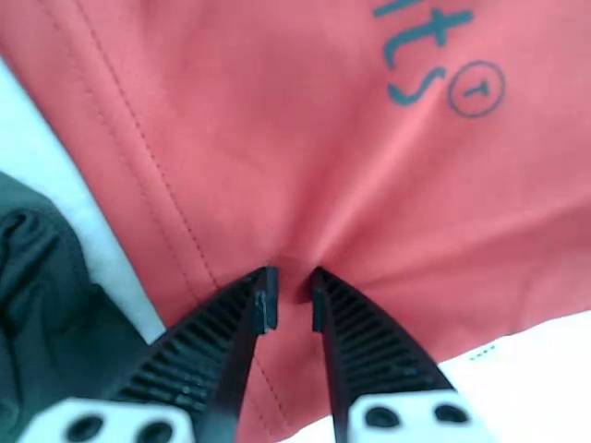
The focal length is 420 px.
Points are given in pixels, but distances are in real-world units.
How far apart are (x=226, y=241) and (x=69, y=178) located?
42 mm

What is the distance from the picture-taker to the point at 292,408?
0.430ft

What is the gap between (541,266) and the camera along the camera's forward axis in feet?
0.38

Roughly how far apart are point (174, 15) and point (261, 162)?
0.04 metres

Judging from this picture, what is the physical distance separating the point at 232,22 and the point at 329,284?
68 mm

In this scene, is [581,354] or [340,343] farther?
[581,354]

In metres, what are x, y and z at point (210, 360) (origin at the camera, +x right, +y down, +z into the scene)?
(-0.018, 0.029, 0.086)

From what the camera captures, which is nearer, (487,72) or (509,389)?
(487,72)

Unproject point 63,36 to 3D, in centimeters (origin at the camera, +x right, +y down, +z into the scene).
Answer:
(-5.2, -4.1, 9.3)

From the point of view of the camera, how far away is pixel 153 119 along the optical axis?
0.10 meters

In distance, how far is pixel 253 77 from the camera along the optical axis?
0.10 metres

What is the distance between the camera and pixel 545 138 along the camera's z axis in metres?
0.11

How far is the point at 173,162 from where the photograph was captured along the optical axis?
10.3 centimetres

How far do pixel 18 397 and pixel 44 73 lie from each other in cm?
7.5

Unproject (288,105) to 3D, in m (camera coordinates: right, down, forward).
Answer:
(-0.002, -0.028, 0.102)

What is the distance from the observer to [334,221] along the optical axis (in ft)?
0.35

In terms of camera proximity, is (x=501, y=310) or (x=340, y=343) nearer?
(x=340, y=343)

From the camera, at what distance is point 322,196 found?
0.348 ft

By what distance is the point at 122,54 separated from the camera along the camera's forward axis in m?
0.10

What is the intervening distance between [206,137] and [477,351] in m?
0.10

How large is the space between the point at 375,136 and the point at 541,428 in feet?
0.38
